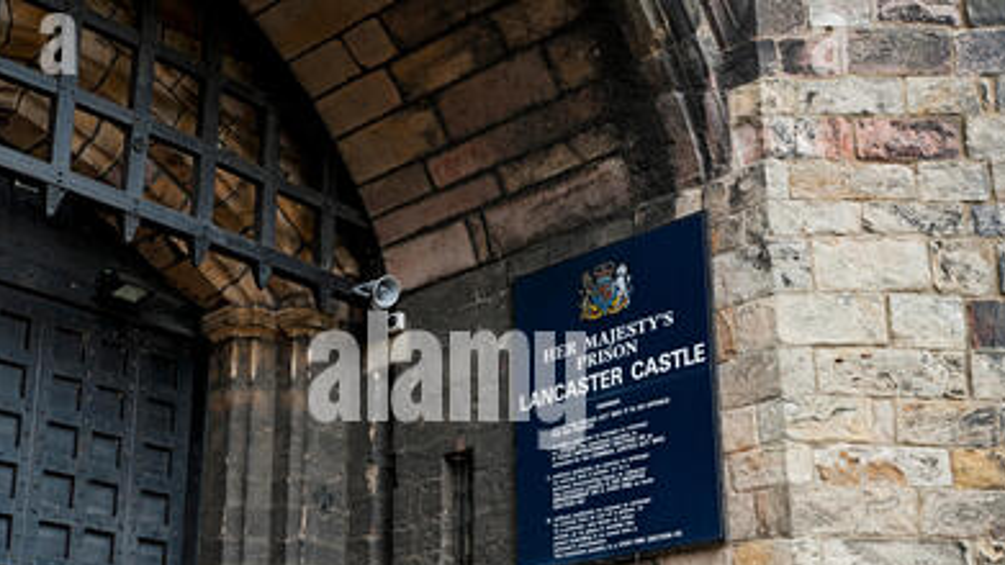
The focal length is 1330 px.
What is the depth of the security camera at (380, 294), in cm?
582.8
